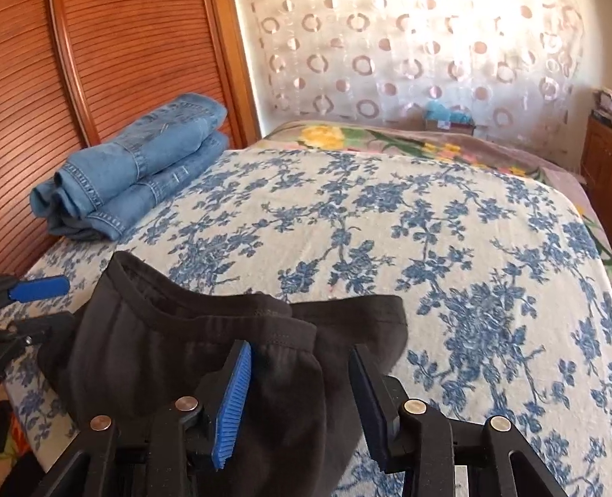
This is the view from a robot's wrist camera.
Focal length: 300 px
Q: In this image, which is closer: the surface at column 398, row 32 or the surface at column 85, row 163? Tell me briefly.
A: the surface at column 85, row 163
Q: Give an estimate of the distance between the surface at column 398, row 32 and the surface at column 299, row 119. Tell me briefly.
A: Approximately 39.8 inches.
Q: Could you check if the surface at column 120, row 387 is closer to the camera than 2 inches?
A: no
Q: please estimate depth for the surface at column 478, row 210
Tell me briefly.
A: 10.1 inches, roughly.
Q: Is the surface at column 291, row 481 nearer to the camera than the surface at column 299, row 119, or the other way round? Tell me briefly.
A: The closer one is the surface at column 291, row 481.
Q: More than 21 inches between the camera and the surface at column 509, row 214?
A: no
